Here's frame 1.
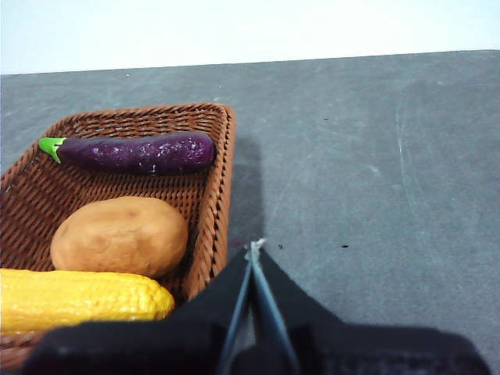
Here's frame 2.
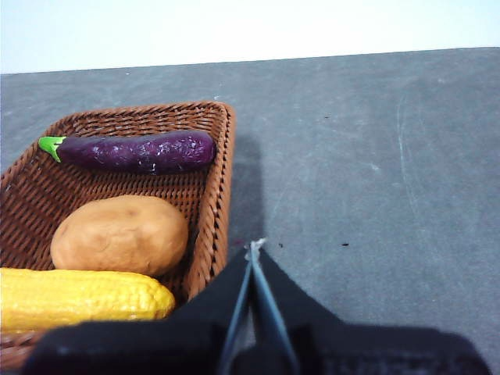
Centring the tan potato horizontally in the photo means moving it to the right.
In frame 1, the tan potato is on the left.
